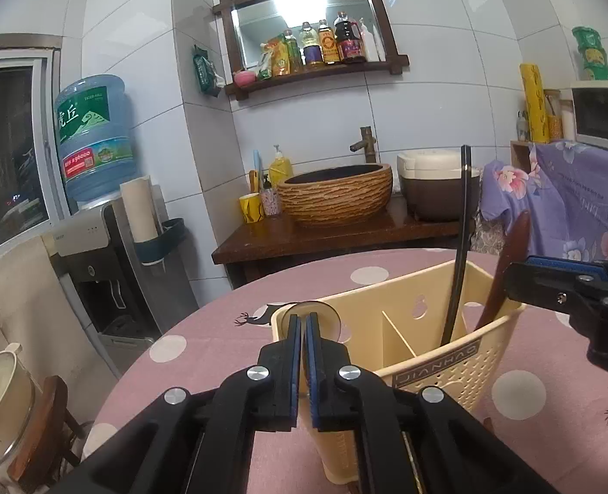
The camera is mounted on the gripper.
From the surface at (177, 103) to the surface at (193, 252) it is 504 mm.
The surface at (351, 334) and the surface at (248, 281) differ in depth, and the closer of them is the surface at (351, 334).
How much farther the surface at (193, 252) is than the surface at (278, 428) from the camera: 799 mm.
